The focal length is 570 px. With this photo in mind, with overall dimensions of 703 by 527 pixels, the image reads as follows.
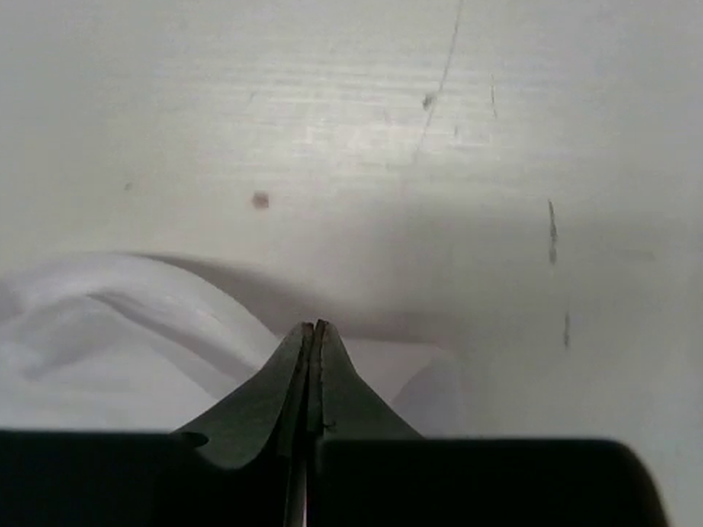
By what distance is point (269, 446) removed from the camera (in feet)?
0.235

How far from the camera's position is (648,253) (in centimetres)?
20.8

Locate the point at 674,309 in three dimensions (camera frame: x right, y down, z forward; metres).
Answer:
(0.119, 0.017, 0.210)

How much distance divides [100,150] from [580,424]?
0.712 ft

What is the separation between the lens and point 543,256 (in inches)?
8.37

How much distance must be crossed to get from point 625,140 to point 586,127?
1.5 cm

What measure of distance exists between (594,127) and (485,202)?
4.6 centimetres

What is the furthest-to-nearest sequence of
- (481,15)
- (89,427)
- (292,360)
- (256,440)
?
(89,427), (481,15), (292,360), (256,440)

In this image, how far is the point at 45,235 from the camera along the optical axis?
232 mm

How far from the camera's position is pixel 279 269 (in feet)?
0.735

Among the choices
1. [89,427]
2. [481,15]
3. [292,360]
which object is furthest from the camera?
[89,427]

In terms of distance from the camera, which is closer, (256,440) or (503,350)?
(256,440)

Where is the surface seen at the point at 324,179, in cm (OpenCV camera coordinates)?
(-1.0, -3.2, 21.8)

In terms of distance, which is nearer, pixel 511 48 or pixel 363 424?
pixel 363 424

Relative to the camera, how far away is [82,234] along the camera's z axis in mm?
231

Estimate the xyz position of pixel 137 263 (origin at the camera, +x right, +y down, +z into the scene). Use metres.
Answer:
(-0.087, 0.000, 0.229)

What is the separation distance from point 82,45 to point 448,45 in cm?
14.1

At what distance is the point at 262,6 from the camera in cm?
21.2

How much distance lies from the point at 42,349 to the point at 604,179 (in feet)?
0.774

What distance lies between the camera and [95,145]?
0.739 ft

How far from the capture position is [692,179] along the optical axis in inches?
8.02

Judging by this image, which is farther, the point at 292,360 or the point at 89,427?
the point at 89,427

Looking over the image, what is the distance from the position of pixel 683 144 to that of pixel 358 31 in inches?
4.84
